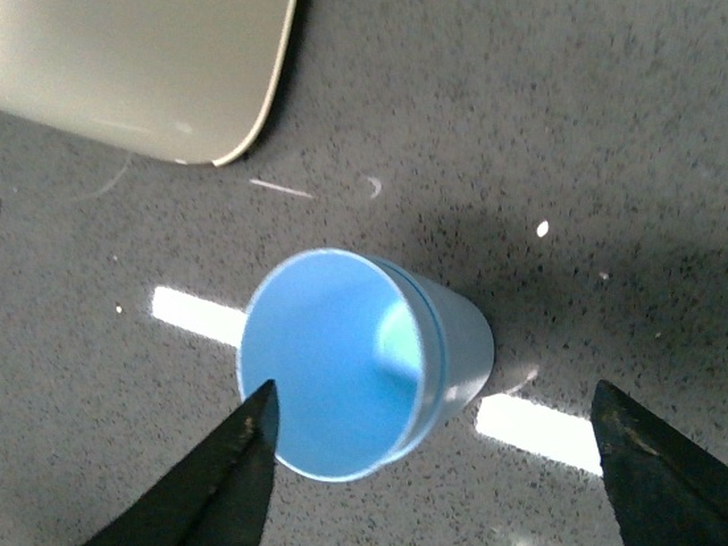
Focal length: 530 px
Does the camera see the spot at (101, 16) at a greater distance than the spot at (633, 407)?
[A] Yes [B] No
A
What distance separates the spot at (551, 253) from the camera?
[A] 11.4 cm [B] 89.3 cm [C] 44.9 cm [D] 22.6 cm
D
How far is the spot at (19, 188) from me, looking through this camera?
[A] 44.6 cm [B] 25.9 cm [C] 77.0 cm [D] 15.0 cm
A
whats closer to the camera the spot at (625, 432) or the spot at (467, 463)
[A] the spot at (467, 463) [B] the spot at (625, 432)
B
